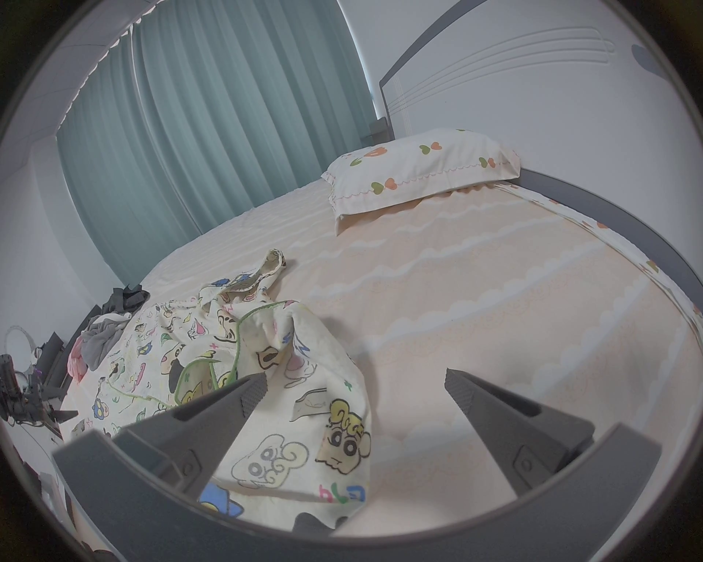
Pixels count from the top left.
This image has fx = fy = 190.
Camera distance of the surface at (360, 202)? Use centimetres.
Approximately 29.7 cm
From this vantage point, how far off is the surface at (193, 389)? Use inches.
Approximately 4.5 in
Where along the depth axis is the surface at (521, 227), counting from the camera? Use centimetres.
Approximately 18.6 cm
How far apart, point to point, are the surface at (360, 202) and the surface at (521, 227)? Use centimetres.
Approximately 23.8 cm
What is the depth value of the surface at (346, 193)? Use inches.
Approximately 11.8 in
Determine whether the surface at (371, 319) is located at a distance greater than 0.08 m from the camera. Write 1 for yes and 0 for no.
1
